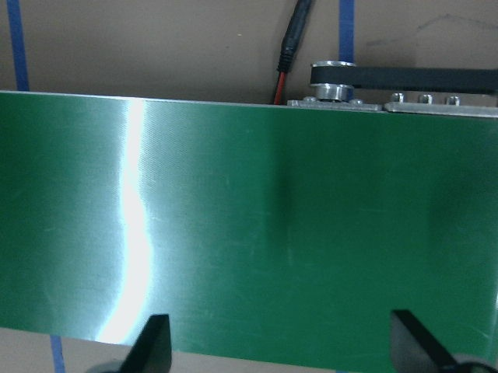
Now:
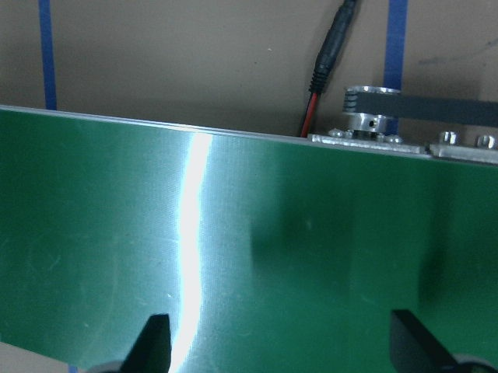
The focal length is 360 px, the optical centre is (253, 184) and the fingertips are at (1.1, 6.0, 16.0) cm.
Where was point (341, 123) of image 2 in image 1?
[309, 93]
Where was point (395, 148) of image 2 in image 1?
[359, 107]
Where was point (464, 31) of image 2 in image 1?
[400, 18]
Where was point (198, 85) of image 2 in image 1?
[174, 68]
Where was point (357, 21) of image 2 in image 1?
[314, 10]
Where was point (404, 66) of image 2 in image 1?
[354, 47]
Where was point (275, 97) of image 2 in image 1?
[247, 77]
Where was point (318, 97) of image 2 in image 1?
[285, 76]
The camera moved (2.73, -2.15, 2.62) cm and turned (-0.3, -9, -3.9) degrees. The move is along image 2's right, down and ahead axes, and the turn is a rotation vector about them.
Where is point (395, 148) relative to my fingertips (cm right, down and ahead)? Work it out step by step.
Same point in image 1: (359, 107)
Lens distortion: small
Corrected for the turn = (359, 107) rotated by (0.3, 9, 3.9) degrees = (430, 110)
Parallax in y = 110 - 148 = -38 px
Pixels from centre = 110 - 184 = -74 px
Depth = (focal length * move down - pixels from centre * move ahead) / parallax = (360 * (-2.15) - (-74) * 2.62) / (-38) = (-774 - (-193.88)) / (-38) = -580.12 / (-38) = 15.3 cm
Right of the camera = (x - centre x) * depth / focal length = (395 - 253) * 15.3 / 360 = 6.0 cm
Down from the camera = (y - centre y) * depth / focal length = (148 - 184) * 15.3 / 360 = -1.5 cm
From the fingertips = (right, down, depth) - fingertips = (6.0, -1.5, 15.3) - (1.1, 6.0, 16.0) = (4.9, -7.5, -0.7) cm
Between the fingers? no
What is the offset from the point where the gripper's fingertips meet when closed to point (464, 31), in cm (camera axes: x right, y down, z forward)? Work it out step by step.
Same point in image 1: (400, 18)
Lens distortion: small
Corrected for the turn = (400, 18) rotated by (0.3, 9, 3.9) degrees = (484, 15)
Parallax in x = 484 - 464 = 20 px
Pixels from centre = 484 - 253 = 231 px
Depth = (focal length * move right - pixels from centre * move ahead) / parallax = (360 * 2.73 - 231 * 2.62) / 20 = (982.8 - 605.22) / 20 = 377.58 / 20 = 18.9 cm
Right of the camera = (x - centre x) * depth / focal length = (464 - 253) * 18.9 / 360 = 11.1 cm
Down from the camera = (y - centre y) * depth / focal length = (31 - 184) * 18.9 / 360 = -8.0 cm
From the fingertips = (right, down, depth) - fingertips = (11.1, -8.0, 18.9) - (1.1, 6.0, 16.0) = (10.0, -14.0, 2.9) cm
Between the fingers? no
